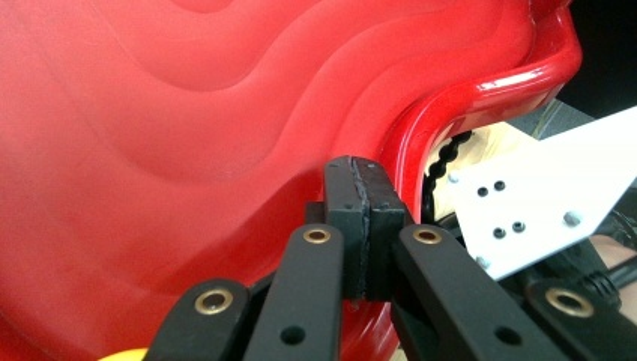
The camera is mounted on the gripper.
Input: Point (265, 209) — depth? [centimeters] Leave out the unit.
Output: 11.7
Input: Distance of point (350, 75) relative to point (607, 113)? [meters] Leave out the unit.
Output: 1.631
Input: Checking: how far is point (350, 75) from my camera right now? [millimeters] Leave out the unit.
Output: 134
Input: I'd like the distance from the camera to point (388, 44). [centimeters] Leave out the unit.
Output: 14.3
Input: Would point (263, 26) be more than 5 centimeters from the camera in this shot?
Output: yes
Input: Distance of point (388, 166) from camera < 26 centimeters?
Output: yes
